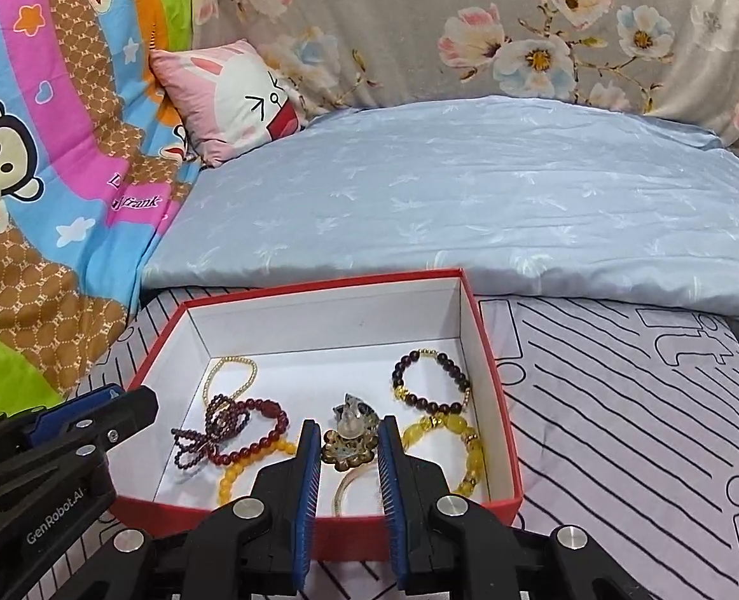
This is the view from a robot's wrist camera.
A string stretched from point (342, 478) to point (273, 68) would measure 45 inches.
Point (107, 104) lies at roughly 22 inches from the camera.
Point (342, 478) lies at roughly 9 inches from the camera.
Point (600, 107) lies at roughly 34 inches from the camera.
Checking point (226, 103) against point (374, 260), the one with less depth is point (374, 260).
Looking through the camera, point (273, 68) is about 39 inches away.
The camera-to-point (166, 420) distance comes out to 10 inches.
